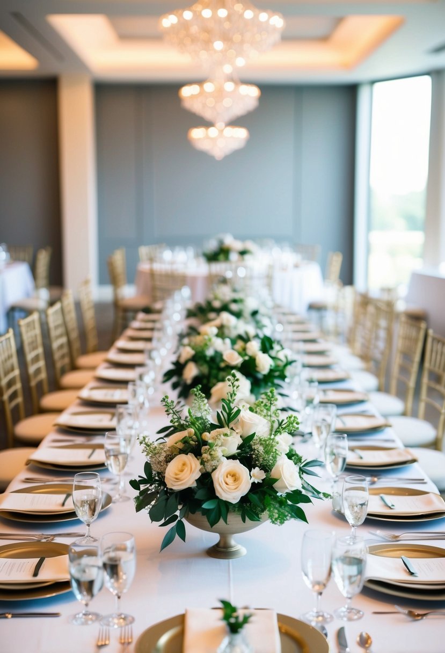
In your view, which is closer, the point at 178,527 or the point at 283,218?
the point at 178,527

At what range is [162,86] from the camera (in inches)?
453

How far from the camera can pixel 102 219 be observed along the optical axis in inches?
464

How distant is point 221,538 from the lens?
5.43 feet

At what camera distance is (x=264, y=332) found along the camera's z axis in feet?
11.4

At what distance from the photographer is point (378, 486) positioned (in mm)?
2086

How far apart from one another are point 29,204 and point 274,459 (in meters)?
10.9

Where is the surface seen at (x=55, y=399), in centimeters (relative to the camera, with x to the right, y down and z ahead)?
(-99, 43, 408)

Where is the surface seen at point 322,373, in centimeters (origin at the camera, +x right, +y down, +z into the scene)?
(52, 24, 358)

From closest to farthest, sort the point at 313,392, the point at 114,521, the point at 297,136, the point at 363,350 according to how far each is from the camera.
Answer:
the point at 114,521 < the point at 313,392 < the point at 363,350 < the point at 297,136

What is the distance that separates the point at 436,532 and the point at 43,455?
1.27 meters

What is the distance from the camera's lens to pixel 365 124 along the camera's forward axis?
11.4 metres

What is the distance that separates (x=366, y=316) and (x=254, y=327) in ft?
6.94

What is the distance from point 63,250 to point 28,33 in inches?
150

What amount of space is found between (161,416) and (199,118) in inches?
378

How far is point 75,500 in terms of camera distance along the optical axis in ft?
5.20

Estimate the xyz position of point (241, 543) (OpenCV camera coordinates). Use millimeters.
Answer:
(47, 539, 1720)

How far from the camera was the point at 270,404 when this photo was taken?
67.2 inches

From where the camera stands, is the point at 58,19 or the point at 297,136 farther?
the point at 297,136

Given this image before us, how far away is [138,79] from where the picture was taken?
10.9m

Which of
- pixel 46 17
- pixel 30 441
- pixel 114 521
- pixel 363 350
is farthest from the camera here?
pixel 46 17

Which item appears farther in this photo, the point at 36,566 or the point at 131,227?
the point at 131,227

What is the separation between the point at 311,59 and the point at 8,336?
28.9 feet
